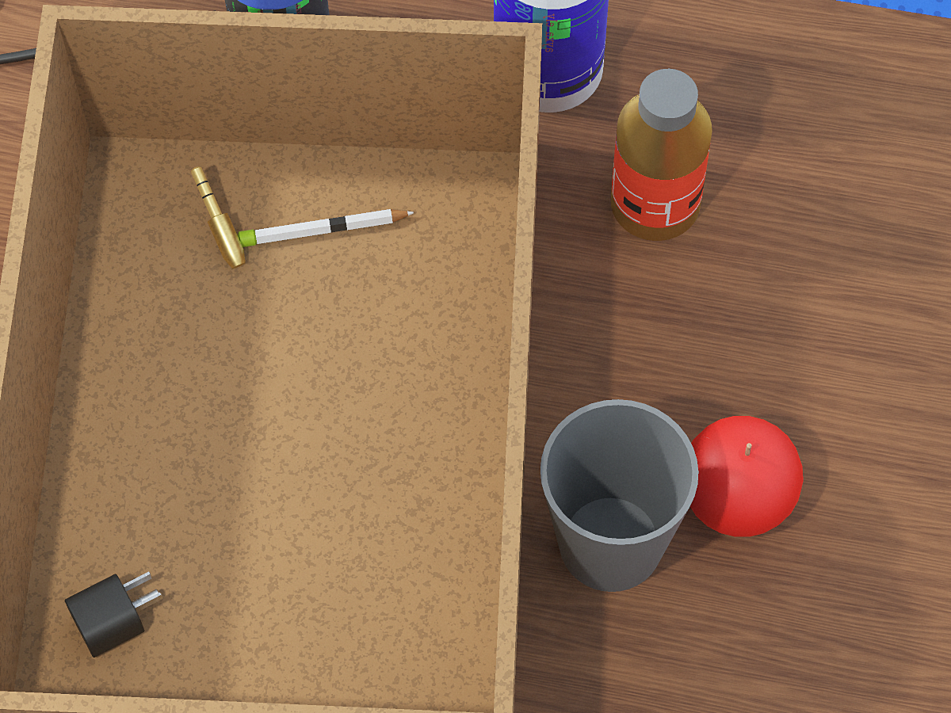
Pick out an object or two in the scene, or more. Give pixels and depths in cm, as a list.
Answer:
- pencil [320,226]: 132.2 cm
- charger [109,612]: 120.5 cm

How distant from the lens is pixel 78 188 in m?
1.33

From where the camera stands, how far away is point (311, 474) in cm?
126.6

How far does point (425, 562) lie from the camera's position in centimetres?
124.4

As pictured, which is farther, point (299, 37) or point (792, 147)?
point (792, 147)

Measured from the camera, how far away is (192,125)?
1.34 metres

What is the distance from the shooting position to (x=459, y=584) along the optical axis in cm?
123.9

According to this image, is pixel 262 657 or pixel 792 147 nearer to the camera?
pixel 262 657

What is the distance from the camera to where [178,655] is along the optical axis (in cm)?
122.3

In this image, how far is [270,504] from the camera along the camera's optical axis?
1.26 metres

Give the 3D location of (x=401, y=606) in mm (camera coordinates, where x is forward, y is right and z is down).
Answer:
(1234, -38, 128)

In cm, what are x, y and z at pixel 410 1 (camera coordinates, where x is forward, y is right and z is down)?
(140.0, -3.8, -20.6)

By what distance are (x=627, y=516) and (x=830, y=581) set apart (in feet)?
0.36

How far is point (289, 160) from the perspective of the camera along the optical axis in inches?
53.15

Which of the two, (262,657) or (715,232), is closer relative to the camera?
(262,657)

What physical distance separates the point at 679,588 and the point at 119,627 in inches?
11.23

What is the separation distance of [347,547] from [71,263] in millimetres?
226

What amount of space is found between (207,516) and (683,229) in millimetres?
305
